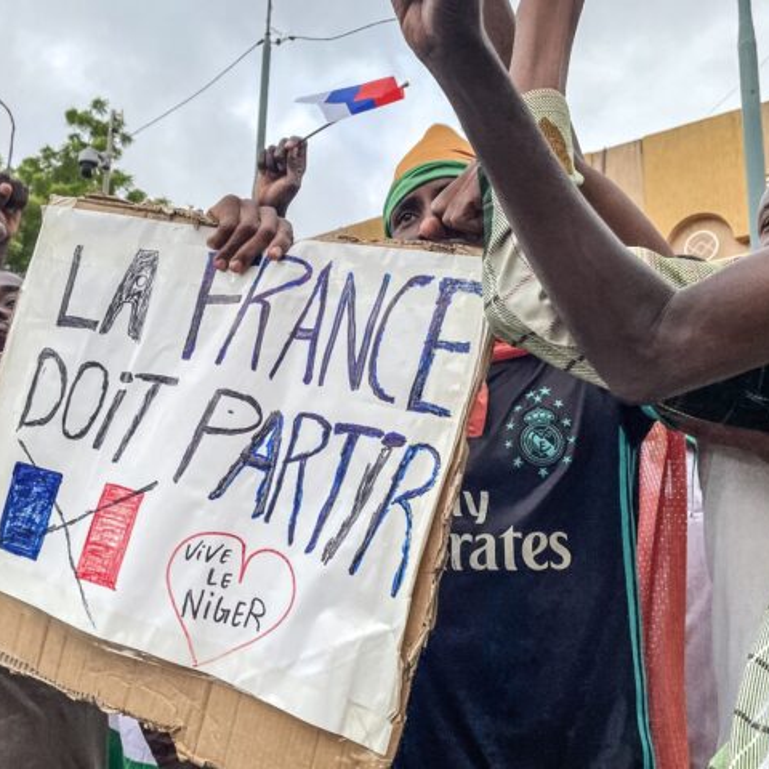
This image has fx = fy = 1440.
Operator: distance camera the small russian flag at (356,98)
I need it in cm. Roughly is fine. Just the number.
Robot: 255
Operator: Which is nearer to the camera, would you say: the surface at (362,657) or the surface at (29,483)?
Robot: surface at (362,657)
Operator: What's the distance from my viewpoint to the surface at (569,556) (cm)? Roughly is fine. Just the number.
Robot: 90
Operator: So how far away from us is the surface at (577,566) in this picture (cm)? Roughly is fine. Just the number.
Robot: 90
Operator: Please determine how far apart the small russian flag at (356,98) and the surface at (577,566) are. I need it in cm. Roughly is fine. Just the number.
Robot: 177
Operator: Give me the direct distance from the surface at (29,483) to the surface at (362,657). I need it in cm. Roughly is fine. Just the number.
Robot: 27
